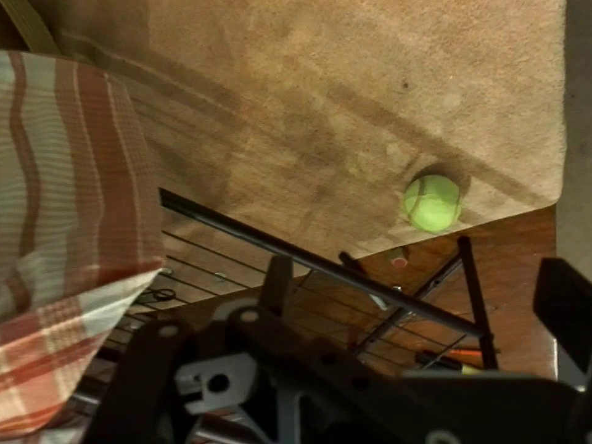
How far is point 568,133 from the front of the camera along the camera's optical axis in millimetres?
1182

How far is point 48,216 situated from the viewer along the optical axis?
1.030ft

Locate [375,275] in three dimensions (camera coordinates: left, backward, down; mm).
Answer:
(-112, -632, 75)

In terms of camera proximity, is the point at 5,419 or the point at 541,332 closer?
the point at 5,419

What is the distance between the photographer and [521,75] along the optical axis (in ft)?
1.375

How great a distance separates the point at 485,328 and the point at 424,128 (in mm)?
221

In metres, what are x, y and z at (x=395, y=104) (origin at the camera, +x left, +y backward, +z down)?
(-0.102, -0.456, -0.120)

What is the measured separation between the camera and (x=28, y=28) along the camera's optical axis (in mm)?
385

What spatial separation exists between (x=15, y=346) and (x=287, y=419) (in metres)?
0.209

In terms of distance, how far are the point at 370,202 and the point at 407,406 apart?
1.563 ft

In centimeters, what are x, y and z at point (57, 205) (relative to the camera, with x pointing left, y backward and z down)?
(16.3, -32.3, -1.2)

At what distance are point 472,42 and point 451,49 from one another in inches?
0.74

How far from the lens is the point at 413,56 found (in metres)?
0.422

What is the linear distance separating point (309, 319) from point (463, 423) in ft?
2.148

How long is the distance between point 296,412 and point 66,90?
14.15 inches

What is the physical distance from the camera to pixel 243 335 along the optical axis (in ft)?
0.356

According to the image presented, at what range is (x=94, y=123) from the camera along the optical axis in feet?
1.233

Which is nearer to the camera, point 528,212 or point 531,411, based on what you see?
point 531,411

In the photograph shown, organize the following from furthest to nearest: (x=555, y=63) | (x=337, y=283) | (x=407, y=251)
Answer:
(x=337, y=283) → (x=407, y=251) → (x=555, y=63)

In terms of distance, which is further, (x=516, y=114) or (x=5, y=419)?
(x=516, y=114)

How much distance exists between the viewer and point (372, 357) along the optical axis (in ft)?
2.517

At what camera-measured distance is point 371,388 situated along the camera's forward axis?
8.2 centimetres

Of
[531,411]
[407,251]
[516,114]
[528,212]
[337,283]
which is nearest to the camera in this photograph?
[531,411]
